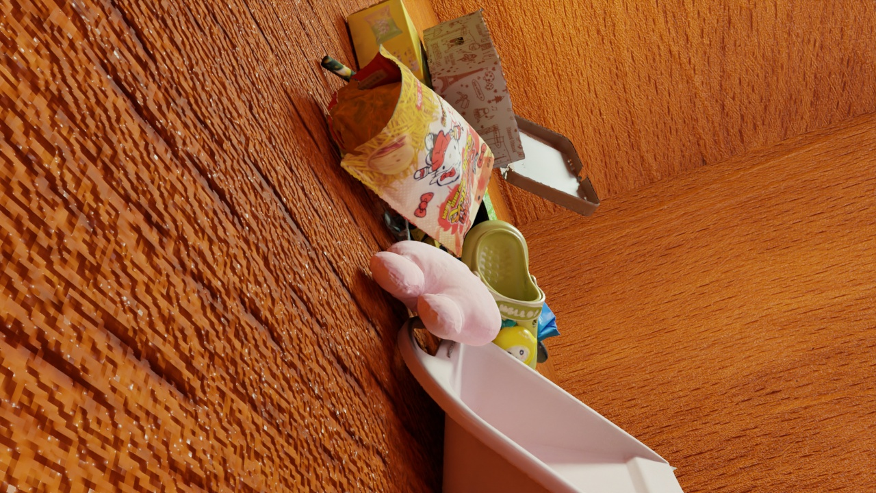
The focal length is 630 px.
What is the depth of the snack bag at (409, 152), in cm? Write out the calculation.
Edges: (340, 87), (479, 208)
Real size ≈ 16.8 cm
Size in the image = √((479 − 340)² + (208 − 87)²) = 184 px
Depth = focal length × real size / size in the image = 630 × 16.8 / 184 = 57.5 cm
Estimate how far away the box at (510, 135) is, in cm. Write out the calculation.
Edges: (449, 19), (583, 215)
Real size ≈ 29.3 cm
Size in the image = √((583 − 449)² + (215 − 19)²) = 237 px
Depth = focal length × real size / size in the image = 630 × 29.3 / 237 = 77.9 cm
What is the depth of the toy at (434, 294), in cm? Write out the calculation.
Edges: (390, 246), (493, 340)
Real size ≈ 11.6 cm
Size in the image = √((493 − 390)² + (340 − 246)²) = 139 px
Depth = focal length × real size / size in the image = 630 × 11.6 / 139 = 52.6 cm
